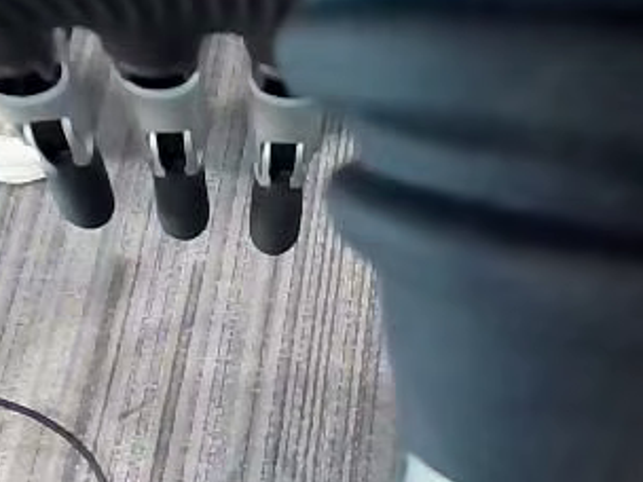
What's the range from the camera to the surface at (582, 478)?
Around 61 millimetres.
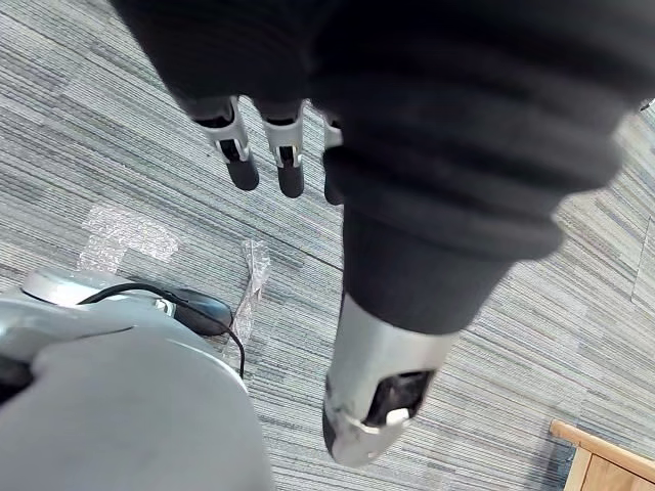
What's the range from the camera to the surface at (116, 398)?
Around 112 millimetres.
